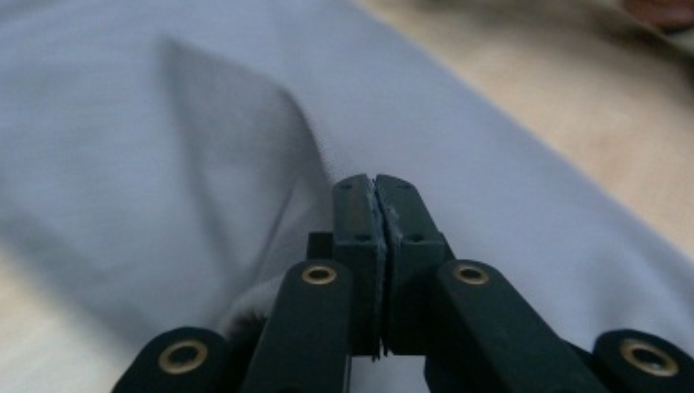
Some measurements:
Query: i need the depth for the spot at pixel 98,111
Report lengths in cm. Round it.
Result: Roughly 17 centimetres.
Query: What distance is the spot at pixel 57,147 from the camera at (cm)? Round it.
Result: I'd say 16 centimetres.
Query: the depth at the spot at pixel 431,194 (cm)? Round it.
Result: 18 centimetres, roughly.
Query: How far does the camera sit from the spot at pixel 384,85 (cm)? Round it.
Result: It's roughly 21 centimetres from the lens.
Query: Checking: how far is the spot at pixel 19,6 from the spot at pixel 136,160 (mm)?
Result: Approximately 107 millimetres.
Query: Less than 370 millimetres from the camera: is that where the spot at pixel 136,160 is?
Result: yes
